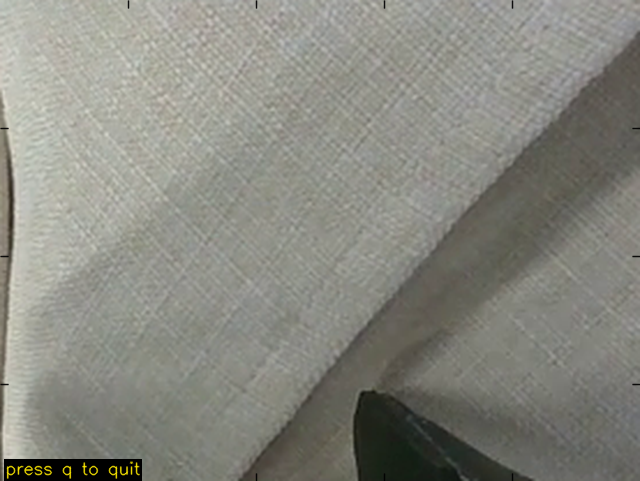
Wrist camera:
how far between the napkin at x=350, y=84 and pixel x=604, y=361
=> 0.058 metres.
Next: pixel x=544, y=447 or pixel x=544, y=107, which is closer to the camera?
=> Pixel x=544, y=107.
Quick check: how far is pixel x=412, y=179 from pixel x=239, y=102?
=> 0.029 metres.
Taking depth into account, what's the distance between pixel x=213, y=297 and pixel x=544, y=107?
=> 0.056 metres.
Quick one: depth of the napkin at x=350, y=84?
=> 0.131 metres.
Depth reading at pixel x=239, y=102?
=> 0.138 metres.
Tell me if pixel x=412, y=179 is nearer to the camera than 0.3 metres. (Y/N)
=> Y.
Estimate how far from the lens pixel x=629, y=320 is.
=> 0.145 metres.
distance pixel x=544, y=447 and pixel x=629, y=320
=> 0.024 metres.
